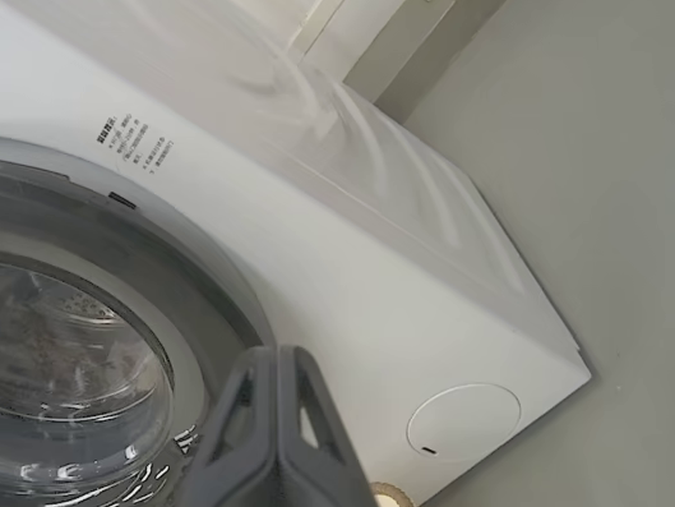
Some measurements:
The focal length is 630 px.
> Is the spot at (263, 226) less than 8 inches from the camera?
No
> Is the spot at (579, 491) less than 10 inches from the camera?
No
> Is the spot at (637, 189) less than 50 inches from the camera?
Yes
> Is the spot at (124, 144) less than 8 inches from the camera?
No
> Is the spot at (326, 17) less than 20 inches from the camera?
No
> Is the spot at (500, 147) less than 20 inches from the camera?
No
